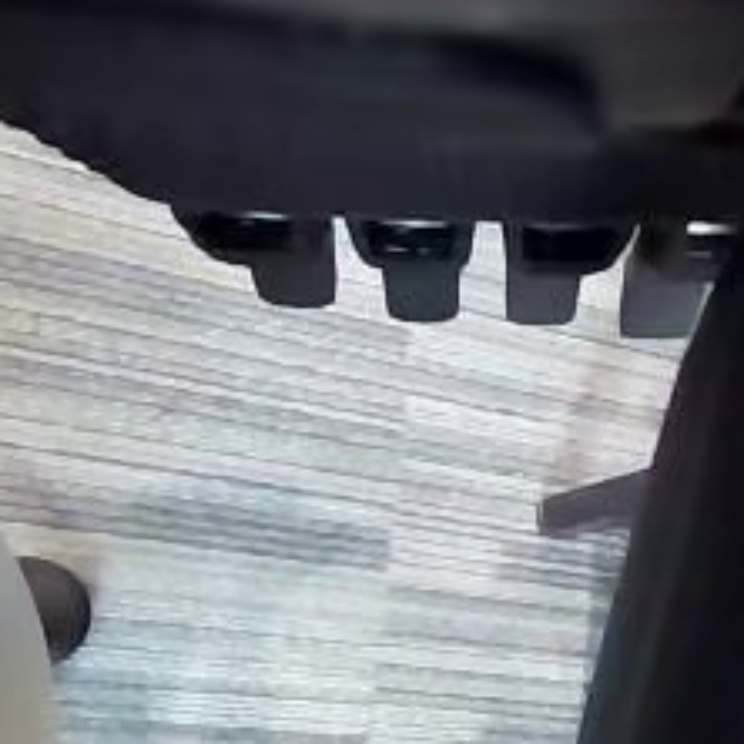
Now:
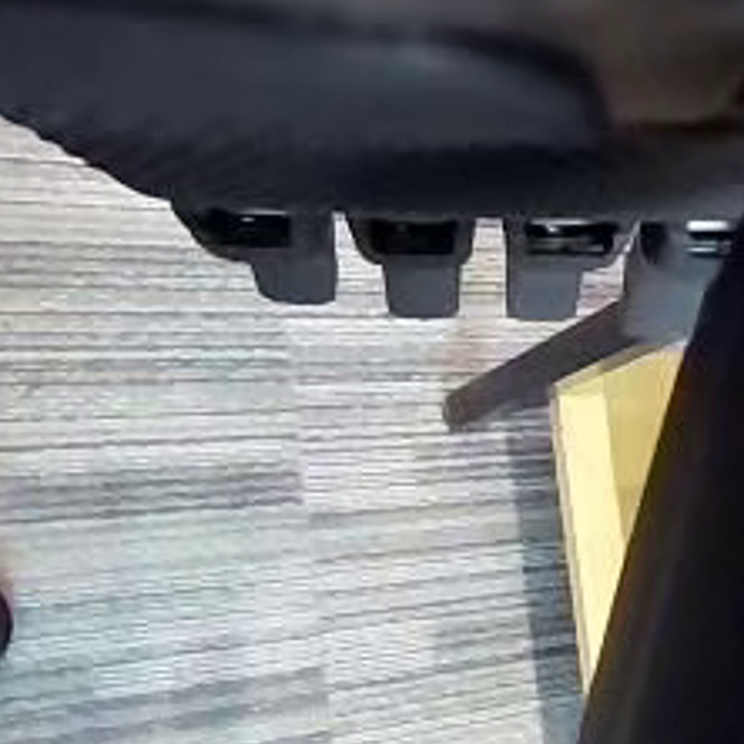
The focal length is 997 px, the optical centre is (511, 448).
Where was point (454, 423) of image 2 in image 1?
[544, 527]
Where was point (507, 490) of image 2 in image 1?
[583, 602]
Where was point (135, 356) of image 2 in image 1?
[263, 403]
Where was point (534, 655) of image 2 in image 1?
out of view
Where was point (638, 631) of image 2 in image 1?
on the gripper
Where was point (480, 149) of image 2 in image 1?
on the gripper
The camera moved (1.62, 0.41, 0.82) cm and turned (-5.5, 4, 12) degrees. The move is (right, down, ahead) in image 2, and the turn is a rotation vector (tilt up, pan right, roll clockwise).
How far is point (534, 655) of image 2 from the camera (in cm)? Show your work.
Same point in image 1: out of view, so can't triangulate
Depth ≈ 64.5 cm
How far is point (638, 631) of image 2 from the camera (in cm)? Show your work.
Same point in image 1: it moves with the camera, so can't triangulate
Depth ≈ 5.8 cm
